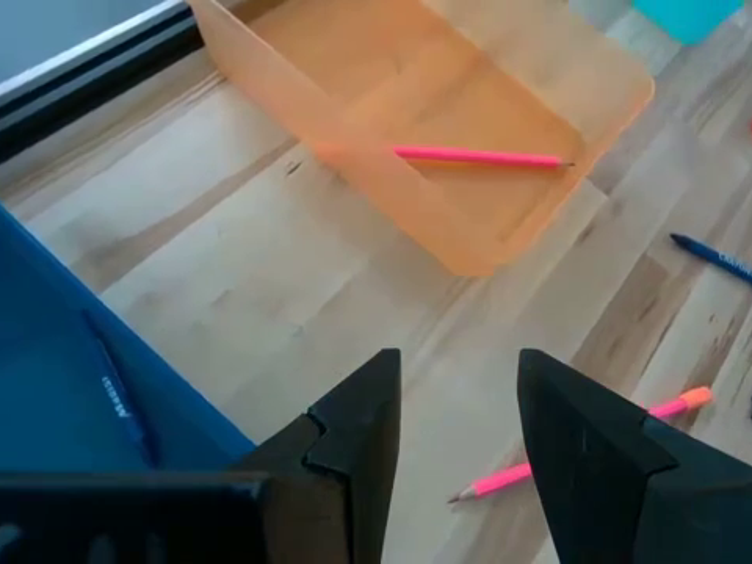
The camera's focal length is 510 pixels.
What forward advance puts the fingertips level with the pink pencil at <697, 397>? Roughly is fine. 7in along the approach axis.
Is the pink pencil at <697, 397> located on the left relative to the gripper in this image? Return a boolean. False
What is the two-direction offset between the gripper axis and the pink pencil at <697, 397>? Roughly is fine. Go 7in right and 5in down.
